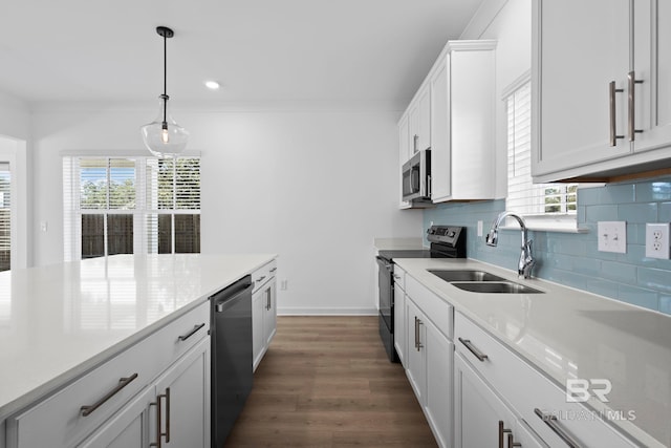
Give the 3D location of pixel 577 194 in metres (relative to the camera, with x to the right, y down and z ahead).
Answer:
(1.05, -0.13, 1.47)

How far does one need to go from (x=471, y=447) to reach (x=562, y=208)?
116 cm

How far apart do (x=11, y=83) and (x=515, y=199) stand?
5.10 metres

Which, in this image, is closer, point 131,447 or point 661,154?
point 661,154

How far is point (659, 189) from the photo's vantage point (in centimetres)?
107

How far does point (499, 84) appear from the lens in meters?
2.18

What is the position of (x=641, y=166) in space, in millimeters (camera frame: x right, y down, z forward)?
(846, -160, 935)

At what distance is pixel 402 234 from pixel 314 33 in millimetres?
2444

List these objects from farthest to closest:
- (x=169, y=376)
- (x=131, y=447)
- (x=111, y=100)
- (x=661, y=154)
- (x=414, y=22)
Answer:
(x=111, y=100), (x=414, y=22), (x=169, y=376), (x=131, y=447), (x=661, y=154)

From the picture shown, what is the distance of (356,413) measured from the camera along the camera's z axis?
2035 millimetres

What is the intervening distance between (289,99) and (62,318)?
3.56 m

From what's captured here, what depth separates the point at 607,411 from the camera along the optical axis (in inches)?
22.1

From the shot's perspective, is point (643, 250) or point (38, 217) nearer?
point (643, 250)

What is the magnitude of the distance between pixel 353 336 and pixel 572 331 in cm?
266

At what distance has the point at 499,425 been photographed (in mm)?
952

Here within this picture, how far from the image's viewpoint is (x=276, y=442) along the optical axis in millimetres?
1778

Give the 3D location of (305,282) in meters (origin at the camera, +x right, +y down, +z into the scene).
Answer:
(-0.37, 0.73, 4.21)

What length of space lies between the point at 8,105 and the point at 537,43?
17.7 ft

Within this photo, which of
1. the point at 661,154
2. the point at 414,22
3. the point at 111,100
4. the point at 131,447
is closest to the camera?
the point at 661,154

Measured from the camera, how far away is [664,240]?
40.3 inches

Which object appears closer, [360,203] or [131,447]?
[131,447]

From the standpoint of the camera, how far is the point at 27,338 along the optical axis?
0.81 meters

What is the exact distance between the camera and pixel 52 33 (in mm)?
2672
